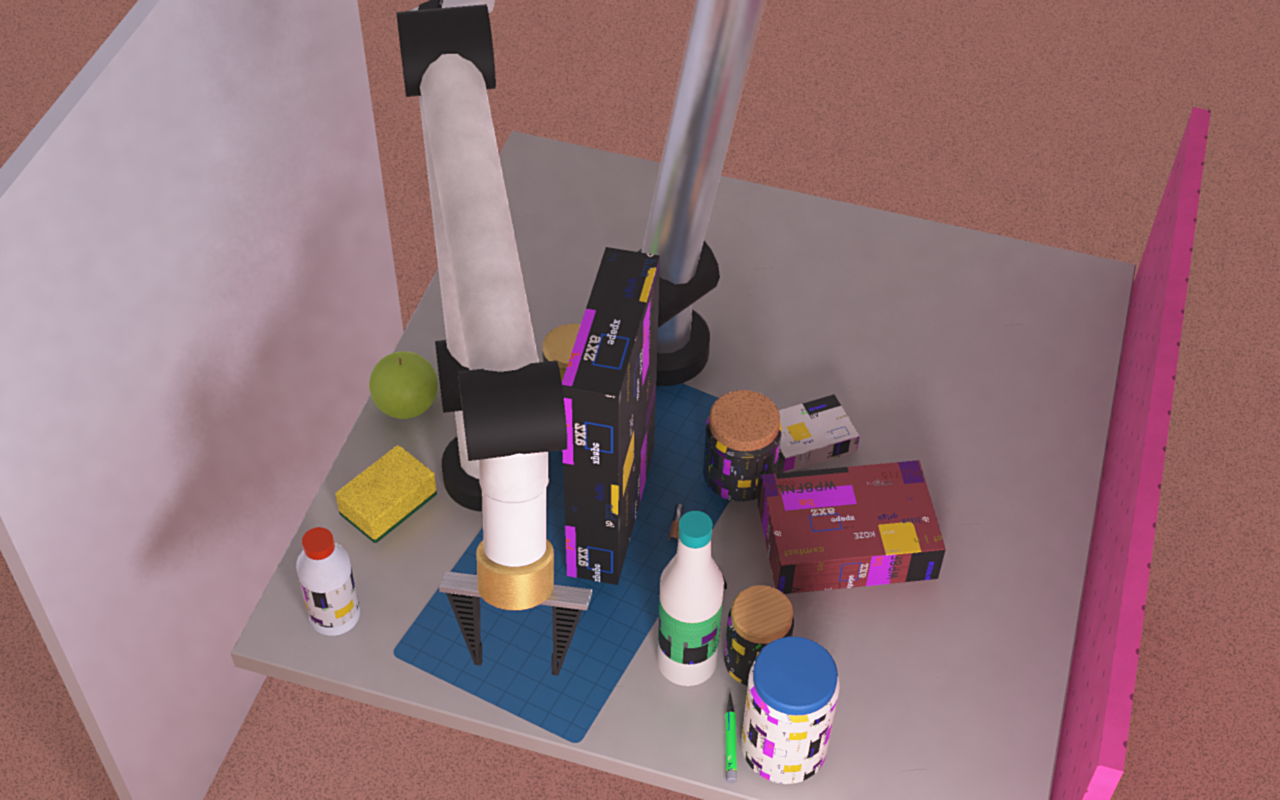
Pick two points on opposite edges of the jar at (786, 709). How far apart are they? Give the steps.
Real span ≈ 7.9 cm
Opposite edges: (746, 704), (833, 715)
Span in pixels = √((833 − 746)² + (715 − 704)²) = 88 px
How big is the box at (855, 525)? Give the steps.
Real span ≈ 17.9 cm
Opposite edges: (764, 535), (936, 518)
Span in pixels = √((936 − 764)² + (535 − 518)²) = 173 px
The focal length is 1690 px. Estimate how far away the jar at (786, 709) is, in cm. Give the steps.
Depth = focal length × real span ÷ span in pixels = 1690 × 7.9 ÷ 88 = 151.7 cm
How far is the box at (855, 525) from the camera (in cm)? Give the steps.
Depth = focal length × real span ÷ span in pixels = 1690 × 17.9 ÷ 173 = 174.9 cm
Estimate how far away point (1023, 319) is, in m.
2.007
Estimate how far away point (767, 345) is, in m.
1.975
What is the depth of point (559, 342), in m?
1.808
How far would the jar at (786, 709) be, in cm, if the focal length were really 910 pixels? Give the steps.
Depth = focal length × real span ÷ span in pixels = 910 × 7.9 ÷ 88 = 81.7 cm
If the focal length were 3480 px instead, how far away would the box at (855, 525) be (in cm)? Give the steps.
Depth = focal length × real span ÷ span in pixels = 3480 × 17.9 ÷ 173 = 360.1 cm
